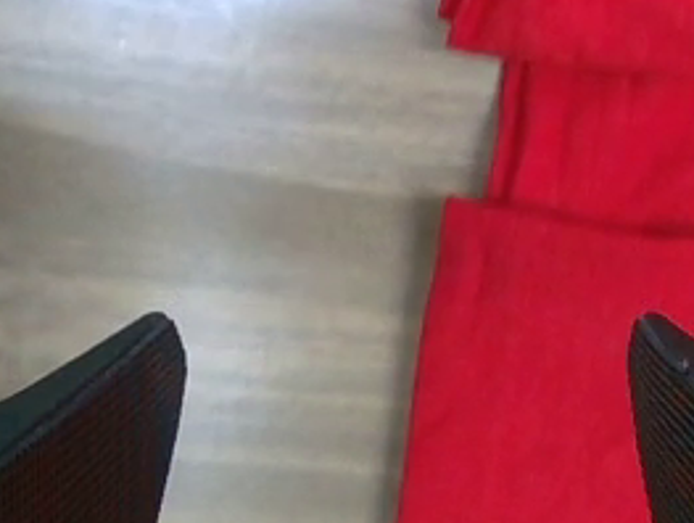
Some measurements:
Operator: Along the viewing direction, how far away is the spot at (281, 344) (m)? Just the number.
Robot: 0.241
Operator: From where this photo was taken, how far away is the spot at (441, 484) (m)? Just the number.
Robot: 0.243
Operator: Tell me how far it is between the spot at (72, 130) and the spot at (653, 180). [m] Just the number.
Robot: 0.130
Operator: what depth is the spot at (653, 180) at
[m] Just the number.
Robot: 0.229
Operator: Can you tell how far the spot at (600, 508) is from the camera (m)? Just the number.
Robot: 0.246
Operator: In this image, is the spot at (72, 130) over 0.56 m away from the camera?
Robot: no
